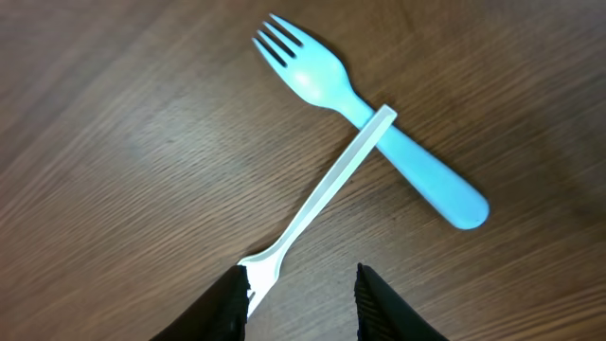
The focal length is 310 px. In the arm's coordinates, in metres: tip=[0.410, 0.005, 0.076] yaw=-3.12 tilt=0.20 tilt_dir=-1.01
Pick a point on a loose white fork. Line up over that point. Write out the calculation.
Loose white fork: pixel (326, 185)
Going straight down, the gripper lands at: (317, 188)
Gap right in the picture ≈ 0.005 m
Gap up in the picture ≈ 0.002 m
Picture right, in the arm's axes = (cos(yaw), sin(yaw)) = (cos(-3.12), sin(-3.12)) = (-1.000, -0.022)
Picture up, in the arm's axes = (-sin(yaw), cos(yaw)) = (0.022, -1.000)
Move = gap right × picture right + gap up × picture up = 0.005 × (-1.000, -0.022) + 0.002 × (0.022, -1.000) = (-0.005, -0.002) m
Target = tip + move = (0.410, 0.005) + (-0.005, -0.002) = (0.405, 0.003) m
Distance to move = √((-0.005)² + (-0.002)²) = 0.005 m
Lined up before moving (within 0.02 m)? 0.005 < 0.02, so yes
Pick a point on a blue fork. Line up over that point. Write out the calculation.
Blue fork: pixel (409, 158)
Going straight down, the gripper lands at: (317, 188)
Gap right in the picture ≈ 0.049 m
Gap up in the picture ≈ 0.020 m
Picture right, in the arm's axes = (cos(yaw), sin(yaw)) = (cos(-3.12), sin(-3.12)) = (-1.000, -0.022)
Picture up, in the arm's axes = (-sin(yaw), cos(yaw)) = (0.022, -1.000)
Move = gap right × picture right + gap up × picture up = 0.049 × (-1.000, -0.022) + 0.020 × (0.022, -1.000) = (-0.049, -0.021) m
Target = tip + move = (0.410, 0.005) + (-0.049, -0.021) = (0.361, -0.016) m
Distance to move = √((-0.049)² + (-0.021)²) = 0.053 m
Lined up before moving (within 0.02 m)? 0.053 ≥ 0.02, so no
